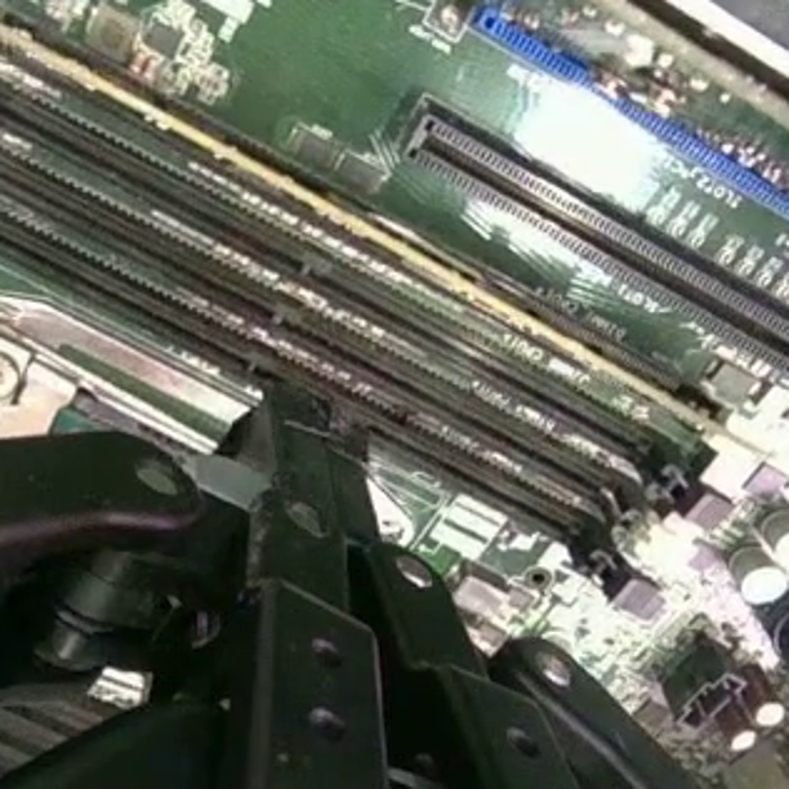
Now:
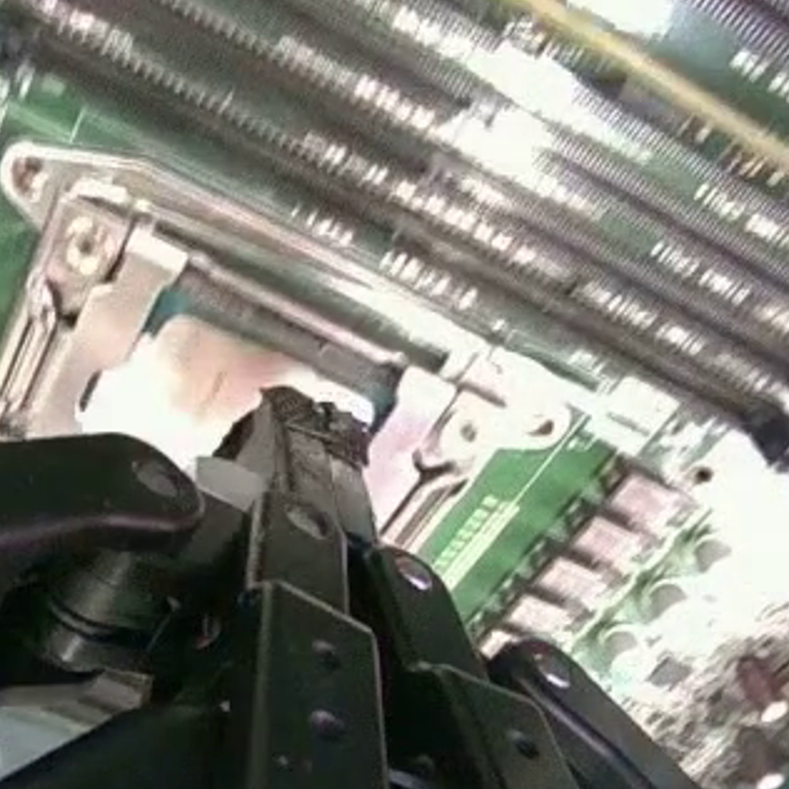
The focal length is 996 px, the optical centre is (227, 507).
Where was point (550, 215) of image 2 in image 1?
[382, 356]
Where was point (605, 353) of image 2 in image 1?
[439, 472]
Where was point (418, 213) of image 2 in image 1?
[273, 350]
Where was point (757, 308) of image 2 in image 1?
[564, 436]
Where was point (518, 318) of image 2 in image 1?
hidden
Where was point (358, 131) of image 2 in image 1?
[218, 284]
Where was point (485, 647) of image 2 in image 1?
hidden
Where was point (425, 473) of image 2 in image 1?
hidden
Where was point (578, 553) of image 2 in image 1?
hidden
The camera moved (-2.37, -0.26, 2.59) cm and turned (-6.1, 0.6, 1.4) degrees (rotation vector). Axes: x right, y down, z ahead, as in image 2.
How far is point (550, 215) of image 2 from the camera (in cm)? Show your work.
Match in image 1: (382, 356)
Lens distortion: small
Without the rotation = (382, 356) rotated by (6.1, -0.6, -1.4) degrees = (370, 242)
Shift in x = 370 - 550 = -180 px
Pixels from centre = 370 - 227 = 143 px
Depth = (focal length * move right - pixels from centre * move ahead) / shift = (996 * (-2.37) - 143 * 2.59) / (-180) = (-2360.52 - 370.37) / (-180) = -2730.89 / (-180) = 15.2 cm
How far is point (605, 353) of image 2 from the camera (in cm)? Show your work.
Match in image 1: (439, 472)
Lens distortion: small
Without the rotation = (439, 472) rotated by (6.1, -0.6, -1.4) degrees = (428, 360)
Shift in x = 428 - 605 = -177 px
Pixels from centre = 428 - 227 = 201 px
Depth = (focal length * move right - pixels from centre * move ahead) / shift = (996 * (-2.37) - 201 * 2.59) / (-177) = (-2360.52 - 520.59) / (-177) = -2881.11 / (-177) = 16.3 cm
